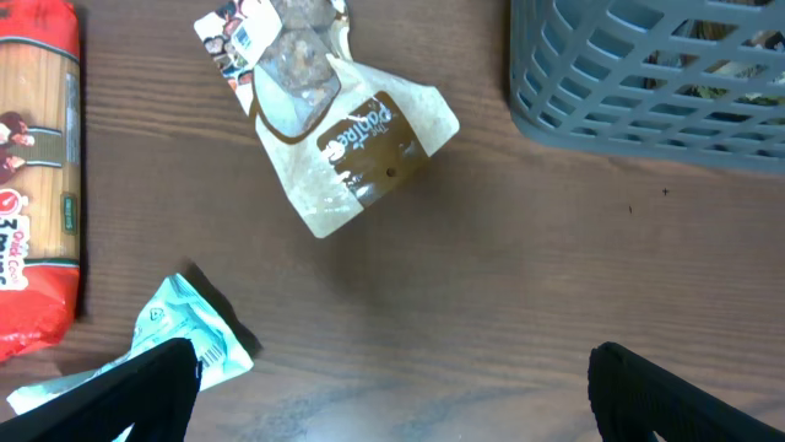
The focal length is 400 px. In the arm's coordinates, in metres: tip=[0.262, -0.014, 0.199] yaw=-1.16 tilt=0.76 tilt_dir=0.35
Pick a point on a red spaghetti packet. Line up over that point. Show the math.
Red spaghetti packet: pixel (39, 26)
Where the gripper would land: (376, 352)
Gap right in the image ≈ -0.280 m
Gap up in the image ≈ 0.249 m
Image right, in the arm's axes = (cos(yaw), sin(yaw)) = (cos(-1.16), sin(-1.16)) = (0.399, -0.917)
Image up, in the arm's axes = (-sin(yaw), cos(yaw)) = (0.917, 0.399)
Move = gap right · image right + gap up · image up = -0.280 · (0.399, -0.917) + 0.249 · (0.917, 0.399) = (0.117, 0.356) m
Target = tip + move = (0.262, -0.014) + (0.117, 0.356) = (0.379, 0.342) m
Distance to move = √(0.117² + 0.356²) = 0.375 m
Lined up already (within 0.02 m)? 0.375 ≥ 0.02, so no
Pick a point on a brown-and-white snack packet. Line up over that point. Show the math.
Brown-and-white snack packet: pixel (356, 124)
Where the gripper would land: (376, 352)
Gap right in the image ≈ -0.020 m
Gap up in the image ≈ 0.167 m
Image right, in the arm's axes = (cos(yaw), sin(yaw)) = (cos(-1.16), sin(-1.16)) = (0.399, -0.917)
Image up, in the arm's axes = (-sin(yaw), cos(yaw)) = (0.917, 0.399)
Move = gap right · image right + gap up · image up = -0.020 · (0.399, -0.917) + 0.167 · (0.917, 0.399) = (0.145, 0.085) m
Target = tip + move = (0.262, -0.014) + (0.145, 0.085) = (0.407, 0.071) m
Distance to move = √(0.145² + 0.085²) = 0.168 m
Lined up already (within 0.02 m)? 0.168 ≥ 0.02, so no
